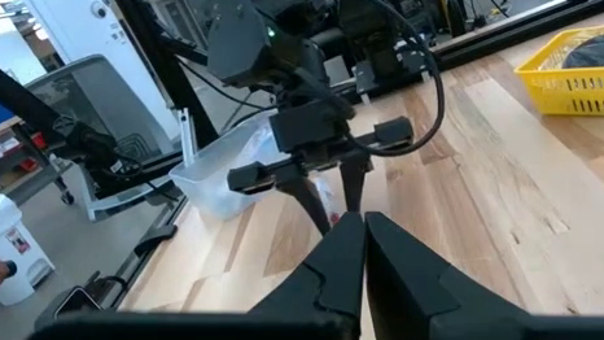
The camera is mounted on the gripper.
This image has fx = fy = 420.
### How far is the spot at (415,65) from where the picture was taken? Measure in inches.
Estimated at 27.7 in.

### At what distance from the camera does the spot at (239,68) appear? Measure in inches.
13.4 in from the camera.

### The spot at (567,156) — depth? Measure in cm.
36.8 cm, roughly.

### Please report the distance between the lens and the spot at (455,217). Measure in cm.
Roughly 36.3 cm.

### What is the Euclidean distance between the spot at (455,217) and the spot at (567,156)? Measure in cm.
Roughly 11.9 cm in a straight line.

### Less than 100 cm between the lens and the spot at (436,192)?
yes

